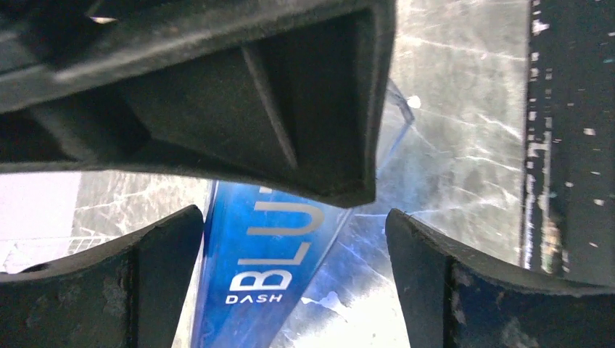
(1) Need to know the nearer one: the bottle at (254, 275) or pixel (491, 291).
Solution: Pixel (491, 291) sits closer.
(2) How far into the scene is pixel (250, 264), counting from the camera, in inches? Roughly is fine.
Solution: Depth: 6in.
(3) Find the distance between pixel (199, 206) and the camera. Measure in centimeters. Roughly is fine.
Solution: I'd estimate 38cm.
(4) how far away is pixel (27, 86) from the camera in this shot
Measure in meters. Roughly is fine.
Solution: 0.05m from the camera.
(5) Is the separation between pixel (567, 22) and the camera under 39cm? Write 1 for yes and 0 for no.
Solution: 1
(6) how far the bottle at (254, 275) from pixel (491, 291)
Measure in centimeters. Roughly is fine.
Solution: I get 10cm.
